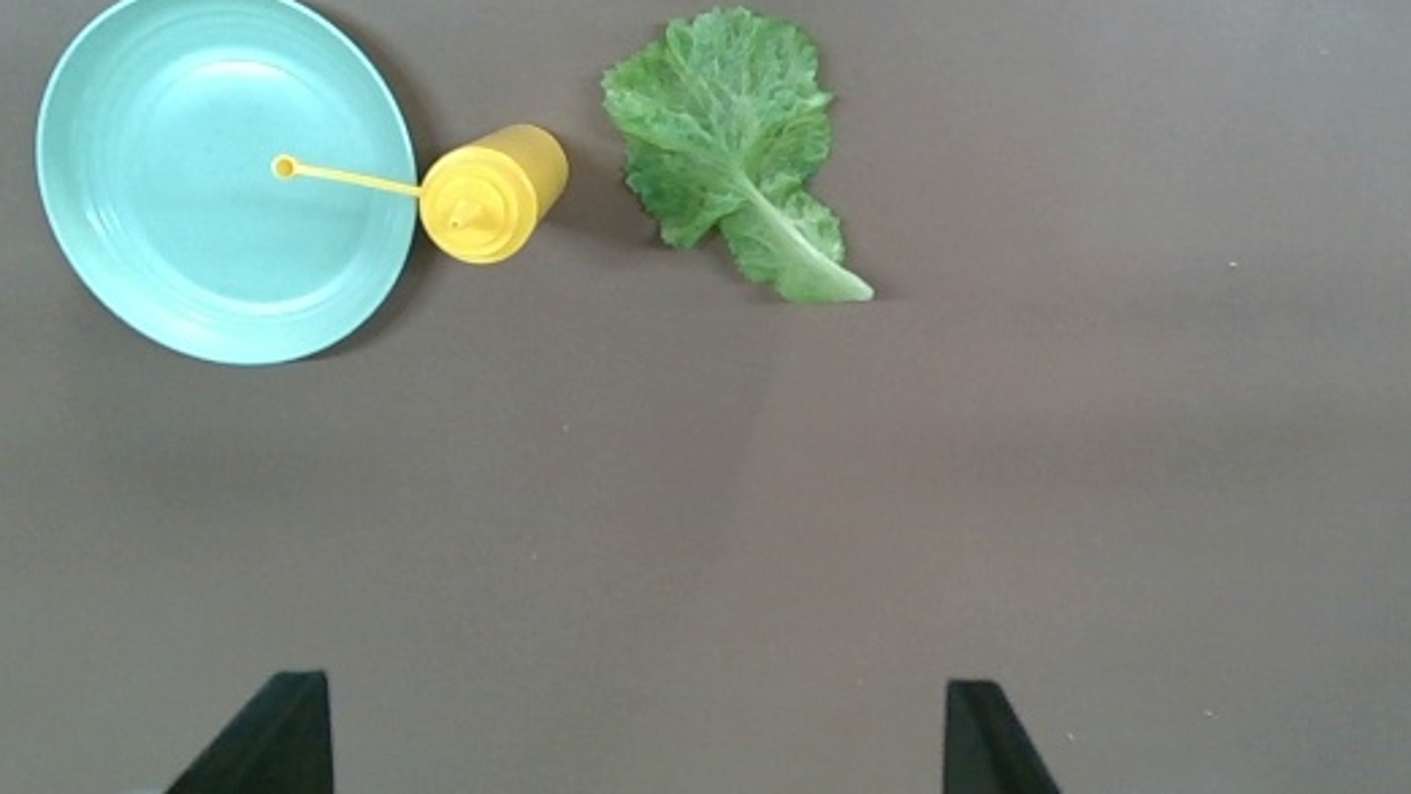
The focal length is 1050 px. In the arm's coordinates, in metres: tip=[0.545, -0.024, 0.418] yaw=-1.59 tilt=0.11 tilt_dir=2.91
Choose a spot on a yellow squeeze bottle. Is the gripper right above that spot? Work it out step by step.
Yellow squeeze bottle: pixel (488, 188)
Going straight down, the gripper lands at: (705, 262)
Gap right in the picture ≈ -0.082 m
Gap up in the picture ≈ 0.056 m
Picture right, in the arm's axes = (cos(yaw), sin(yaw)) = (cos(-1.59), sin(-1.59)) = (-0.019, -1.000)
Picture up, in the arm's axes = (-sin(yaw), cos(yaw)) = (1.000, -0.019)
Move = gap right · picture right + gap up · picture up = -0.082 · (-0.019, -1.000) + 0.056 · (1.000, -0.019) = (0.058, 0.081) m
New position = tip + move = (0.545, -0.024) + (0.058, 0.081) = (0.603, 0.057) m
Distance to move = √(0.058² + 0.081²) = 0.100 m
Lined up (within 0.02 m)? 0.100 ≥ 0.02, so no
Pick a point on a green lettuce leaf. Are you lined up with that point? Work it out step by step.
Green lettuce leaf: pixel (719, 107)
Going straight down, the gripper lands at: (705, 262)
Gap right in the picture ≈ 0.008 m
Gap up in the picture ≈ 0.084 m
Picture right, in the arm's axes = (cos(yaw), sin(yaw)) = (cos(-1.59), sin(-1.59)) = (-0.019, -1.000)
Picture up, in the arm's axes = (-sin(yaw), cos(yaw)) = (1.000, -0.019)
Move = gap right · picture right + gap up · picture up = 0.008 · (-0.019, -1.000) + 0.084 · (1.000, -0.019) = (0.084, -0.010) m
New position = tip + move = (0.545, -0.024) + (0.084, -0.010) = (0.629, -0.034) m
Distance to move = √(0.084² + (-0.010)²) = 0.085 m
Lined up (within 0.02 m)? 0.085 ≥ 0.02, so no
